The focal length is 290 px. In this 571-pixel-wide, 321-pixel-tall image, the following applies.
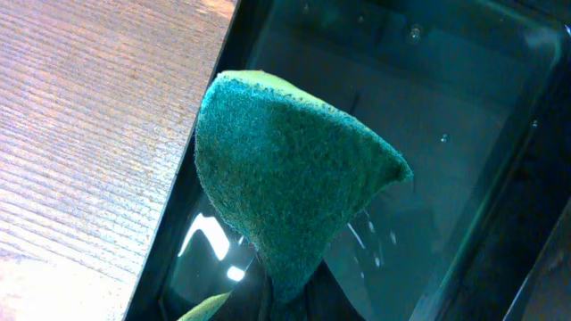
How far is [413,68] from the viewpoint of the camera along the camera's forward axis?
173mm

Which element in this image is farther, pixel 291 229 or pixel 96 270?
pixel 96 270

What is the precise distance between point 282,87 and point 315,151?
0.020 m

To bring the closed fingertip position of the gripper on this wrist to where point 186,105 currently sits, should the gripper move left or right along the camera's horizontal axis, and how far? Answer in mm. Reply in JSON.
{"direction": "left", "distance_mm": 60}

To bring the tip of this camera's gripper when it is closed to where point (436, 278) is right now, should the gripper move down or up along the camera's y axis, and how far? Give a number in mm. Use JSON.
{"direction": "down", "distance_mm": 44}

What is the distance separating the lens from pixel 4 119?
17.4 centimetres

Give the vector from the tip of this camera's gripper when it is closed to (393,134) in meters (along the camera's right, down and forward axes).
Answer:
(0.066, -0.050, 0.083)

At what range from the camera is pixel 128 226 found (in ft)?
0.605

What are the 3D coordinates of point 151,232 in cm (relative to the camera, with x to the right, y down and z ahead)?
(-8.8, 4.6, 18.5)

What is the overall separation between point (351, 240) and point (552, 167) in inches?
4.71

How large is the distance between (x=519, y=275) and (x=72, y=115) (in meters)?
0.272

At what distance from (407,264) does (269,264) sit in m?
0.147

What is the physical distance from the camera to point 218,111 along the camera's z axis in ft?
0.257

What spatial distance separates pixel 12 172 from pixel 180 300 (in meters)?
0.132

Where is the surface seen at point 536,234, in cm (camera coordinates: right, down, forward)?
(13.3, 4.0, 15.4)

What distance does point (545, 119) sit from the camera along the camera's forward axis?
172 millimetres

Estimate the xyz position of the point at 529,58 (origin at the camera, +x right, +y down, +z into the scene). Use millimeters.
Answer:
(145, -62, 172)

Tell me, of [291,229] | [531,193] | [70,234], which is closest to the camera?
[291,229]

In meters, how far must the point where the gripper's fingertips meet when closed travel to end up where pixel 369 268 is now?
0.115

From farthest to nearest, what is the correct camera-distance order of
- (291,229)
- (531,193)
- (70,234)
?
1. (70,234)
2. (531,193)
3. (291,229)

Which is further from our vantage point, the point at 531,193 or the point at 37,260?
the point at 37,260

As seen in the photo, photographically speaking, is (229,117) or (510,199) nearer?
(229,117)

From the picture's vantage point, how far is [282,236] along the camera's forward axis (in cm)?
7.5

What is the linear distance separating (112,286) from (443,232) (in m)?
0.220

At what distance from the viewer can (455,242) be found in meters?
0.187

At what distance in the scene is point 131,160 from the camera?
179mm

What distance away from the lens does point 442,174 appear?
0.181 metres
